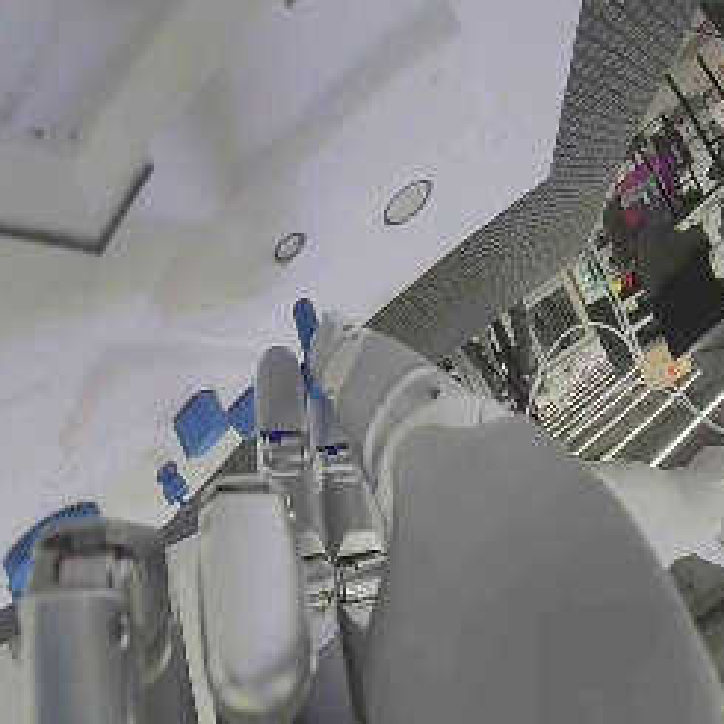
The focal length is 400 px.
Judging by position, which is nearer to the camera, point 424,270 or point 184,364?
point 184,364

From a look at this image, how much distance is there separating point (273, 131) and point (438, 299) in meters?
0.268

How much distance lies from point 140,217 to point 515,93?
5.26 inches

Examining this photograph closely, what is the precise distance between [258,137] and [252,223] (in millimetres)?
28

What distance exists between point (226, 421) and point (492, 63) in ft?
0.529

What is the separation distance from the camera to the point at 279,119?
95 mm

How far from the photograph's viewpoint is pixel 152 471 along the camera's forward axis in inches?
8.95

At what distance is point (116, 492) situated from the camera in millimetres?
213

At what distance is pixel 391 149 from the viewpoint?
5.14 inches

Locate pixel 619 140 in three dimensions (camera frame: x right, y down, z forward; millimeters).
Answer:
(176, -141, 243)

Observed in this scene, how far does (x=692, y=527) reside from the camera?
0.998 ft

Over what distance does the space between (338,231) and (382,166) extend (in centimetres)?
2.7

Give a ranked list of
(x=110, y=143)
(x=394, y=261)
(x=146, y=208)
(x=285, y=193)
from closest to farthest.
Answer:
1. (x=110, y=143)
2. (x=146, y=208)
3. (x=285, y=193)
4. (x=394, y=261)

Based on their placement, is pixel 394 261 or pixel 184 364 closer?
pixel 184 364

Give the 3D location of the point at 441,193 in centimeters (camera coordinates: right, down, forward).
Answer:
(3.4, -6.2, 17.5)

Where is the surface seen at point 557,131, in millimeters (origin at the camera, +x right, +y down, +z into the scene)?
(98, -104, 190)

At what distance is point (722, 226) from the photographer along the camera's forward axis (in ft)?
5.868

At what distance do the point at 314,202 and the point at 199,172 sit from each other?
0.143ft

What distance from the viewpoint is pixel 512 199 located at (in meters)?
0.238

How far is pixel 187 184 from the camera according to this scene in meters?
0.094

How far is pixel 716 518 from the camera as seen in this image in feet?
0.996

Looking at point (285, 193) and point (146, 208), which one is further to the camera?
point (285, 193)

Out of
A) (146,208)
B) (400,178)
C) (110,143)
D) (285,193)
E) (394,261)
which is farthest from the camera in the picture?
(394,261)
